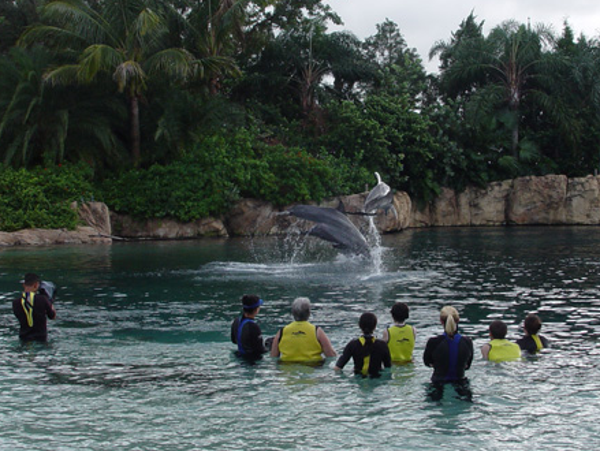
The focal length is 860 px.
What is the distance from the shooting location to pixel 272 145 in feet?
117

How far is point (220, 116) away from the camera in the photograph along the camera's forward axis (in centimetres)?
3412

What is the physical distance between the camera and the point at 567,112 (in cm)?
4170

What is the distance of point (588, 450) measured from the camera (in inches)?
280

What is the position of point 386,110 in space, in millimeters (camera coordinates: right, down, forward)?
(3973, -5333, 39188)

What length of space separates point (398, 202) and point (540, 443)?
30786mm

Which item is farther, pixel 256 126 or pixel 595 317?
pixel 256 126

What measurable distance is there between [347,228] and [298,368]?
10.3 m

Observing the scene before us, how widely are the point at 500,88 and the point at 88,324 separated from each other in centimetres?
3268

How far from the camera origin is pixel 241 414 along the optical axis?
843 cm

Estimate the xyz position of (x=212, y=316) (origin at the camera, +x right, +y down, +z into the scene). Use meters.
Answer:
(-1.44, 1.50, 14.44)

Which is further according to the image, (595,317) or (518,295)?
(518,295)

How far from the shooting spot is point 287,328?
10238 millimetres

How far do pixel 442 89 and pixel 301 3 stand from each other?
923cm

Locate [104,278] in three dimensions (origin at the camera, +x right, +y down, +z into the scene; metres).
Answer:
(-4.34, 1.16, 19.61)

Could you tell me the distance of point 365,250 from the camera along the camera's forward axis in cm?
2071

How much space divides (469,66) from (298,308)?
35.0 meters

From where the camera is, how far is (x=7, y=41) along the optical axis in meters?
35.5

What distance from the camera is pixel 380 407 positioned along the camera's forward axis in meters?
8.56

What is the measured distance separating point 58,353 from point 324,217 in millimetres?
9610

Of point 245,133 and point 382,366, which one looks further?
point 245,133

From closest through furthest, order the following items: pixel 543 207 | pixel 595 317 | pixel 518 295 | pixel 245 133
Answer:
pixel 595 317, pixel 518 295, pixel 245 133, pixel 543 207

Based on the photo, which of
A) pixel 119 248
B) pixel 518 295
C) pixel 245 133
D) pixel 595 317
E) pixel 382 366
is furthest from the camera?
pixel 245 133
